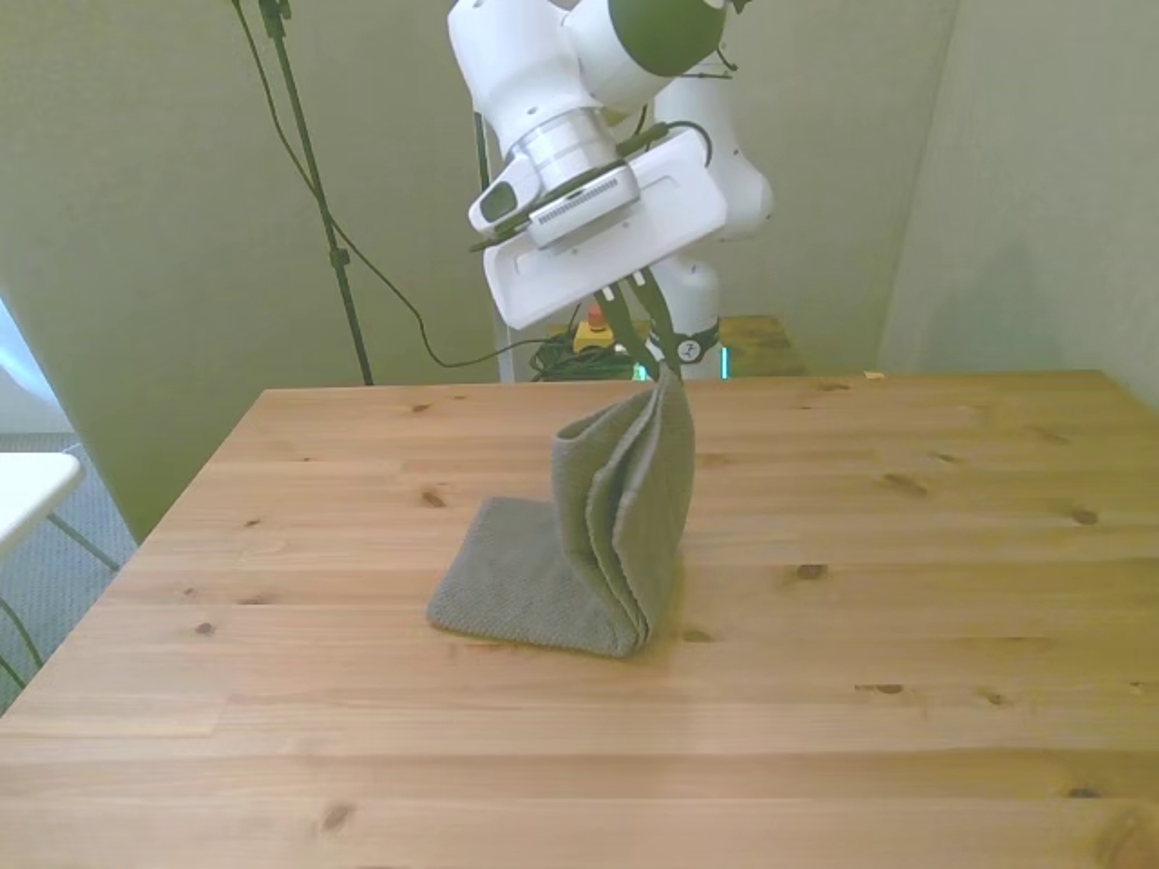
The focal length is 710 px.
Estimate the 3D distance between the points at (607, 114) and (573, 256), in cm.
14.1
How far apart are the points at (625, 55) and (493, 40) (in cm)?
10.3
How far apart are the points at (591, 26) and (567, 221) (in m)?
0.15
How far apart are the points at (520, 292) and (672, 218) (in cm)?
13.4
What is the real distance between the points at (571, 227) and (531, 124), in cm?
8.1
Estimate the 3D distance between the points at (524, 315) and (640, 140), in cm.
16.5
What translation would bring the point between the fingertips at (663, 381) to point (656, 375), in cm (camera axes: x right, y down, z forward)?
-0.7, -0.4, -1.1
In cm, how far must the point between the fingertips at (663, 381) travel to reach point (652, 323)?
5.0
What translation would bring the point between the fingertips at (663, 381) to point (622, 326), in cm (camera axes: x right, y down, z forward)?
-3.6, -4.3, -1.4
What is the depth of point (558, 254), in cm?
57.3
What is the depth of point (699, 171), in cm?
54.8
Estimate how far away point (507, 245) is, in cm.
57.5
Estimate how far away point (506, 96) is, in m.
0.54
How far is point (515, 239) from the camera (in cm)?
57.2
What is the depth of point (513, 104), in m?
0.54
